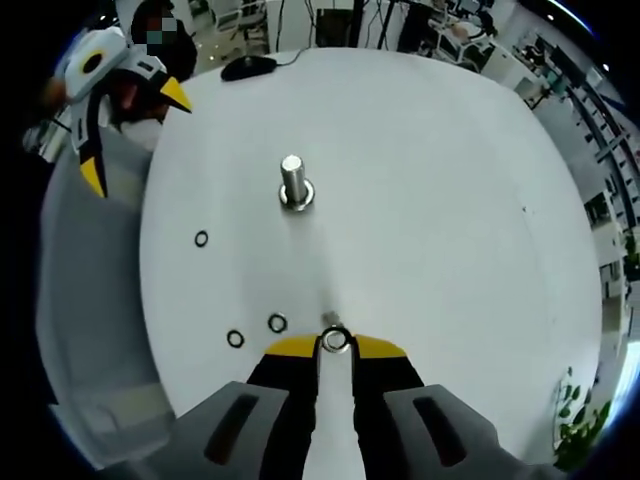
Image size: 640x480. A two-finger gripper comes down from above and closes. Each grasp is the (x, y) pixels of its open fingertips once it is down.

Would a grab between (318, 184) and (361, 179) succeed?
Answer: No

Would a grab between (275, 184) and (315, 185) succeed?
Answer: Yes

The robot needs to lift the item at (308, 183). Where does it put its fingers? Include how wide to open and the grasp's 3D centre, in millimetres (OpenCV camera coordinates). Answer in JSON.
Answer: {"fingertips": [[272, 188], [317, 180]], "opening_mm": 40, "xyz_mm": [-29, -54, 183]}

